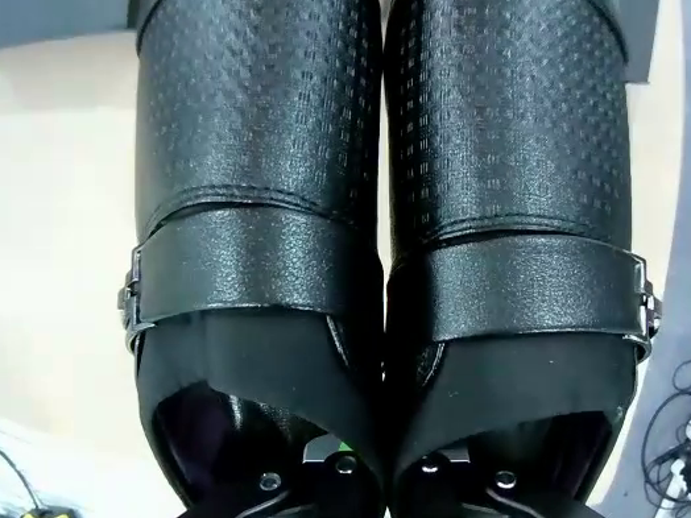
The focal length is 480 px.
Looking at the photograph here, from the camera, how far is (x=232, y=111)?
10.5 cm

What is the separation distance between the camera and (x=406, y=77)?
0.116 m

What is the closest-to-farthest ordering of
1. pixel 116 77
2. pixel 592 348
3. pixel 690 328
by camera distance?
pixel 592 348
pixel 116 77
pixel 690 328

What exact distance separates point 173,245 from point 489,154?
0.242 ft

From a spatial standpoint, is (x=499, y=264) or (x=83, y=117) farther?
(x=83, y=117)

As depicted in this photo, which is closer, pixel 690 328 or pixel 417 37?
pixel 417 37

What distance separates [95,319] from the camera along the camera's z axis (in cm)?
39.3

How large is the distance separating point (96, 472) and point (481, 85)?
0.679 metres

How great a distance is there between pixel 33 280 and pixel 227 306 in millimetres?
406

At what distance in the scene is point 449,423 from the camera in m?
0.095

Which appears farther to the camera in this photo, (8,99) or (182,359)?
(8,99)

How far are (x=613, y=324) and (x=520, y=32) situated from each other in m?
0.071

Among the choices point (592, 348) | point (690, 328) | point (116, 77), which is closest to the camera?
point (592, 348)

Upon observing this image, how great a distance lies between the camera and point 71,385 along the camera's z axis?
401 millimetres

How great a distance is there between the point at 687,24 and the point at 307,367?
1592 millimetres

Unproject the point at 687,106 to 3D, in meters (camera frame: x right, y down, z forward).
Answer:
(0.987, -0.461, 1.090)

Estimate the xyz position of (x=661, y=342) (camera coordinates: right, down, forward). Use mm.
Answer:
(927, 237, 1177)

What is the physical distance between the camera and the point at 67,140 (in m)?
0.380

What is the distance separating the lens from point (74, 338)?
39.6cm

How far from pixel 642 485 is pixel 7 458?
1684 millimetres

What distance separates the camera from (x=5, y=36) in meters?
0.311

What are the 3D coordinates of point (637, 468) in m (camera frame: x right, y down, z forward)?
(0.921, 0.659, 1.210)

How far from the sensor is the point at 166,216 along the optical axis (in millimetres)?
108
